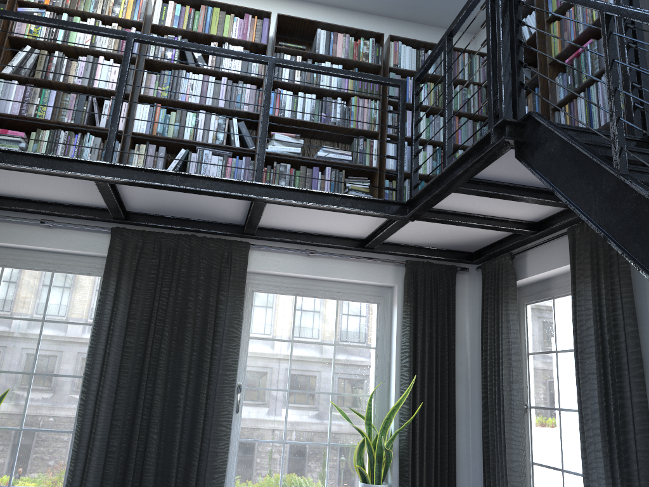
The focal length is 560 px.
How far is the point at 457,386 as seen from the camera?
4.10 meters

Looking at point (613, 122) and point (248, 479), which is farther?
point (248, 479)

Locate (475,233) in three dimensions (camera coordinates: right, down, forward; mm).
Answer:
(1031, 82, 3830)

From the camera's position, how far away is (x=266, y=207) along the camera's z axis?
359cm

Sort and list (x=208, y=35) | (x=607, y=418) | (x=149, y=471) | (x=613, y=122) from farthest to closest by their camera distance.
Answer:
(x=208, y=35), (x=149, y=471), (x=607, y=418), (x=613, y=122)

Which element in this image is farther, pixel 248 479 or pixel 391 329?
pixel 391 329

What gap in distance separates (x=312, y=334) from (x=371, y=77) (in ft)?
6.15

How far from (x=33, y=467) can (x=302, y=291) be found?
206cm

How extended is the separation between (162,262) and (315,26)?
2166 mm

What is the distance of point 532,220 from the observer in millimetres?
3485

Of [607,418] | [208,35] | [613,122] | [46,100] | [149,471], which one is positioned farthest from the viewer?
[208,35]

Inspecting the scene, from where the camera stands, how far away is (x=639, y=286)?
2722 mm

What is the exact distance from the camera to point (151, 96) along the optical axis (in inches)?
154

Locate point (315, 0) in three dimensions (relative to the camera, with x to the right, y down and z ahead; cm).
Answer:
(-7, -184, 471)

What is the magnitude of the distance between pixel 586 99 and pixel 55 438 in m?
3.60

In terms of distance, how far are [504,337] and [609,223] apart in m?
2.08

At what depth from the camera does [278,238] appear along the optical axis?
4032 millimetres

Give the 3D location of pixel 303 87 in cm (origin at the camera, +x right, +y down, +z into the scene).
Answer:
(-15, -100, 419)

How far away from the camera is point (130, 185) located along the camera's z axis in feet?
10.2

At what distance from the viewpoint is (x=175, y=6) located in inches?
164

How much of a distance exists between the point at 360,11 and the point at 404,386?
121 inches

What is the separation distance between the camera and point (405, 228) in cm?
383
